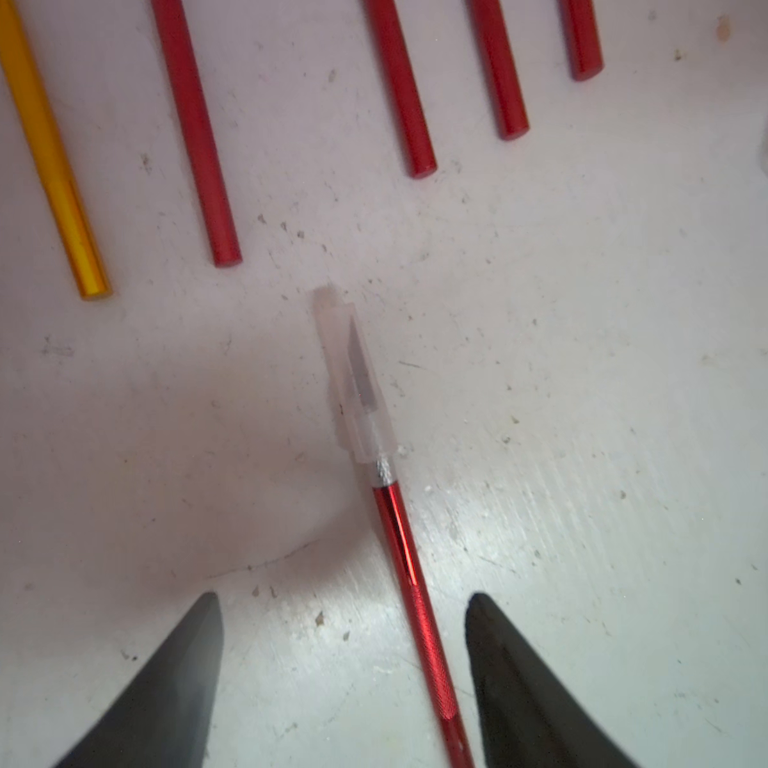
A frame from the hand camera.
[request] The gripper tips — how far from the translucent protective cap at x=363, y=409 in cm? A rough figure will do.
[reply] The translucent protective cap at x=363, y=409 is 5 cm away.
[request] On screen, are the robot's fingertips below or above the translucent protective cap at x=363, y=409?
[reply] In the shot, the robot's fingertips are below the translucent protective cap at x=363, y=409.
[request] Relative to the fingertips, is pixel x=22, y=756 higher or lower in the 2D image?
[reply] In the 2D image, pixel x=22, y=756 appears lower than the fingertips.
